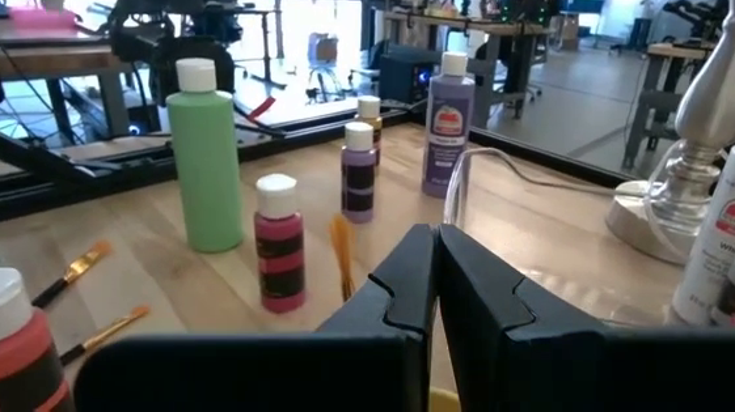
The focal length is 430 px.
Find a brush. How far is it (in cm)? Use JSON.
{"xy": [83, 263], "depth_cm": 34.1}
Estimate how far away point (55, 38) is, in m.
1.240
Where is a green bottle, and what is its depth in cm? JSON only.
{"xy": [199, 105], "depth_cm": 32.5}
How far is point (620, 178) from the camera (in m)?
0.545
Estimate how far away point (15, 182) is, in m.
0.426
